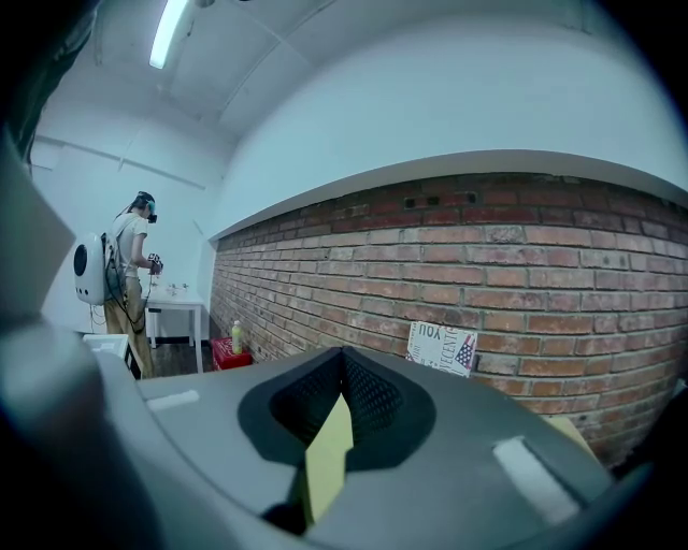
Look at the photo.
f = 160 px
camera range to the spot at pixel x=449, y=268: 401 mm
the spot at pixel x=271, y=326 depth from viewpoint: 831 mm
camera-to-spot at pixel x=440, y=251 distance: 422 mm
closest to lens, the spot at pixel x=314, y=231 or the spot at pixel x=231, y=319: The spot at pixel x=314, y=231
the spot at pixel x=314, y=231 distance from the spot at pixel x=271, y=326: 563 mm
